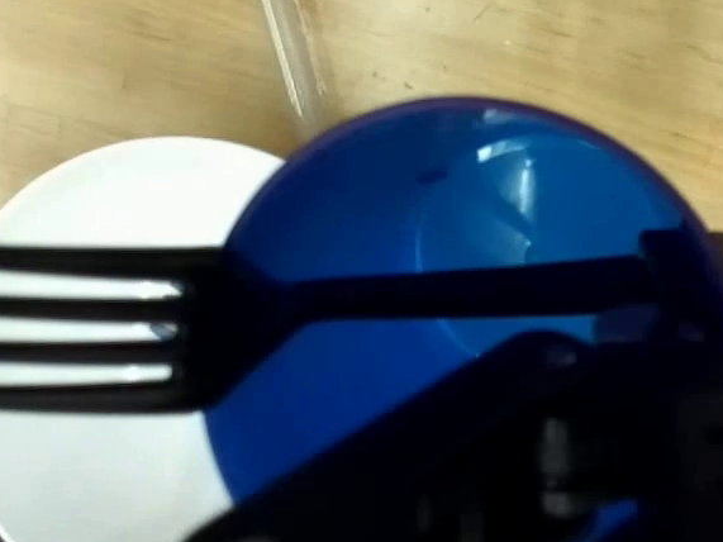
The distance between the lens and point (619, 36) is 34.2 cm.
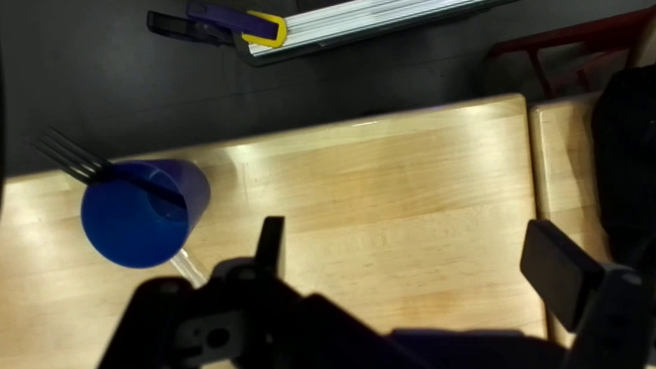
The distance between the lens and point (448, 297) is 43.0 cm.
